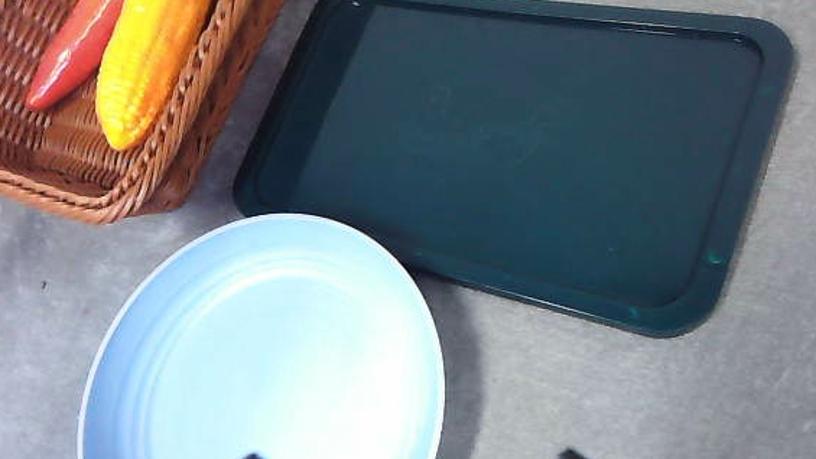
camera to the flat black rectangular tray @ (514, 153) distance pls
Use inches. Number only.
13.1

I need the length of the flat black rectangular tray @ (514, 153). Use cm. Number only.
27.0

